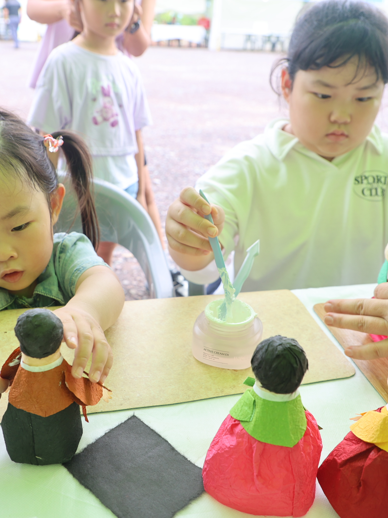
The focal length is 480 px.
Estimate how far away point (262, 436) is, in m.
0.47
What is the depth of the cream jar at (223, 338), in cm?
68.8
